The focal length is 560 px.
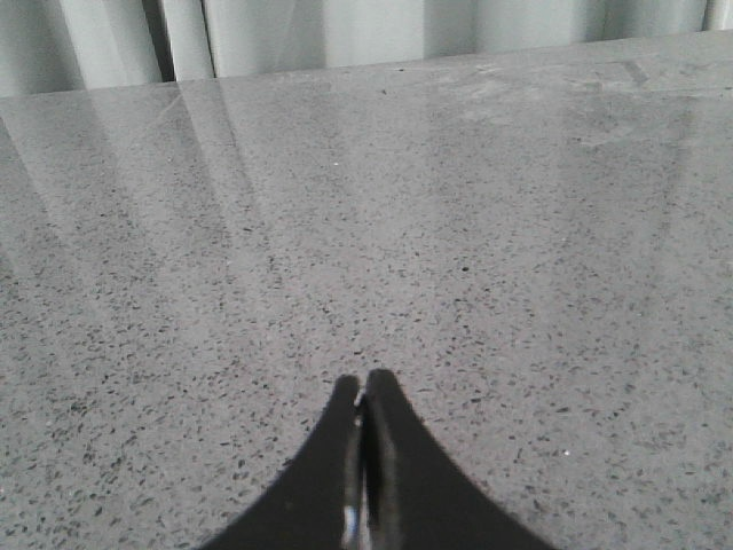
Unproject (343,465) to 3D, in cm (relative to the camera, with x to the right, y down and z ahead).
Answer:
(-0.3, 2.9, 8.0)

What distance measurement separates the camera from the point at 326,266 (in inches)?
10.90

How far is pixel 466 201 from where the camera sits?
1.059ft

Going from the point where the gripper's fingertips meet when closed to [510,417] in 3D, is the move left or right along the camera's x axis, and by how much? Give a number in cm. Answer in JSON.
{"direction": "right", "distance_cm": 4.6}

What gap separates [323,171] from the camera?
37.8cm

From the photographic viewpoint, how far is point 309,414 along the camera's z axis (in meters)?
0.197

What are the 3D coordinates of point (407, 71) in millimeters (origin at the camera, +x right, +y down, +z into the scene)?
(45, -192, 572)

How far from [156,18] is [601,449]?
607 millimetres

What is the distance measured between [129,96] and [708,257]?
53.2 cm

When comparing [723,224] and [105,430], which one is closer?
[105,430]

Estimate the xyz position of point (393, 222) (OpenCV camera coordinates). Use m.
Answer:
(0.017, -0.021, 0.308)

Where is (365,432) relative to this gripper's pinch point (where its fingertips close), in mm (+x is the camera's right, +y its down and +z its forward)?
(-2, -4, -23)

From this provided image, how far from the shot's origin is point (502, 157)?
1.214 ft

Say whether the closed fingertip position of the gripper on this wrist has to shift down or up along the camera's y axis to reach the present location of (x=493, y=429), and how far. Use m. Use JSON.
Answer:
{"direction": "down", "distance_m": 0.023}

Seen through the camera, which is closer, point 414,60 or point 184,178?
point 184,178

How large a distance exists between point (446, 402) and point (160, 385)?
10.7 centimetres

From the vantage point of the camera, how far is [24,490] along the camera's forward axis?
0.181 m

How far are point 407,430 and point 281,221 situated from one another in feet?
0.795

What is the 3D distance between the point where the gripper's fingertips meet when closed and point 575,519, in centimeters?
7.8

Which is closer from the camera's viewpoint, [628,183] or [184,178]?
[628,183]

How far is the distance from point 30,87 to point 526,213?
23.72 inches

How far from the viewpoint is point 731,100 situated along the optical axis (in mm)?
419

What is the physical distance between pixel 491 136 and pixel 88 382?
11.88 inches

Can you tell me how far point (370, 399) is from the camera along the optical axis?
0.101m

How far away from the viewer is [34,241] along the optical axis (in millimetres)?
327

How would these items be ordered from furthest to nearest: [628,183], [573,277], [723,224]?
[628,183] > [723,224] > [573,277]

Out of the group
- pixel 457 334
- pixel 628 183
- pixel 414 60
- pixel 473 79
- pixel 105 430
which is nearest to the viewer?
pixel 105 430
